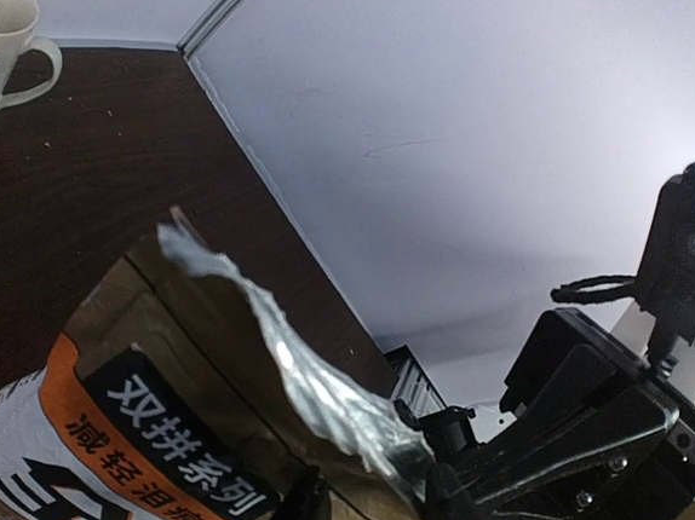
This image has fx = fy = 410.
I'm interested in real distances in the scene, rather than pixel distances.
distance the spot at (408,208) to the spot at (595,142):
31.4 cm
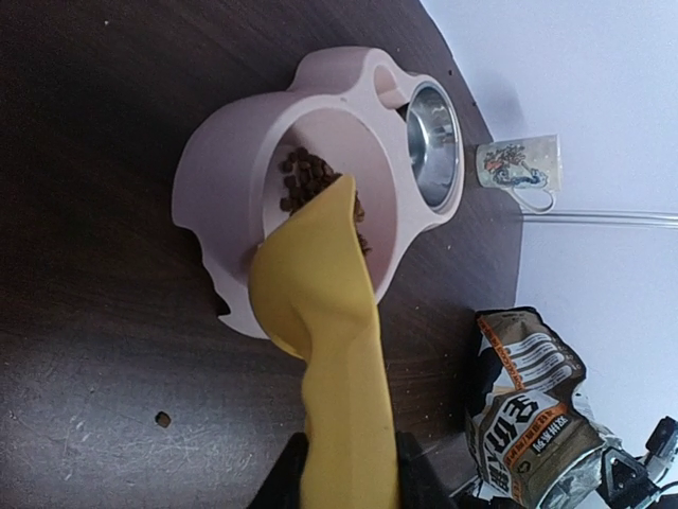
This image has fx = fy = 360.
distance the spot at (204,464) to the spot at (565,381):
43.6 cm
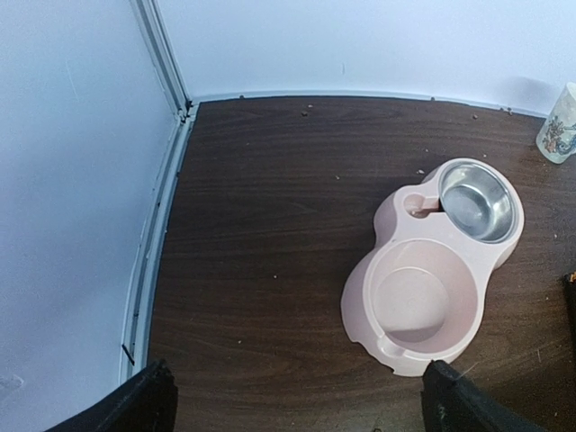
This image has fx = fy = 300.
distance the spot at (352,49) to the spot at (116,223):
45.7 cm
